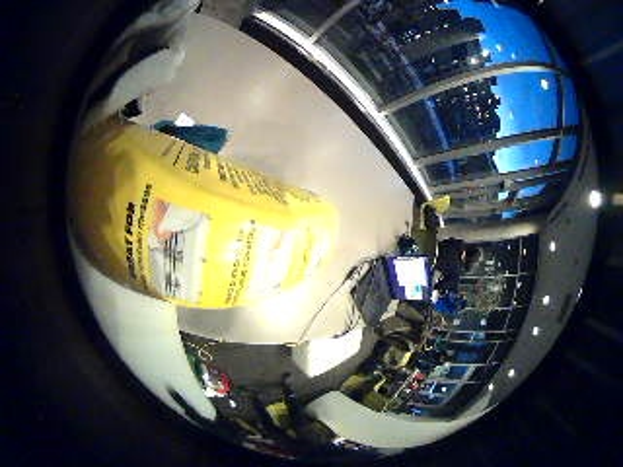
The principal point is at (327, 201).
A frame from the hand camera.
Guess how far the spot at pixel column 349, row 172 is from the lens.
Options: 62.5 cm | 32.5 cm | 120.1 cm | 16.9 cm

62.5 cm

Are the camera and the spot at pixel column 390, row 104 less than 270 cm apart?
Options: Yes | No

Yes

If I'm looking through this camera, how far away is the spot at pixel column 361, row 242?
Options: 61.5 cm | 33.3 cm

61.5 cm

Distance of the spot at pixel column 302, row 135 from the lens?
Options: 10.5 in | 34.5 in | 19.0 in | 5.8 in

19.0 in

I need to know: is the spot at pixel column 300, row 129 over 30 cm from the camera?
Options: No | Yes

Yes

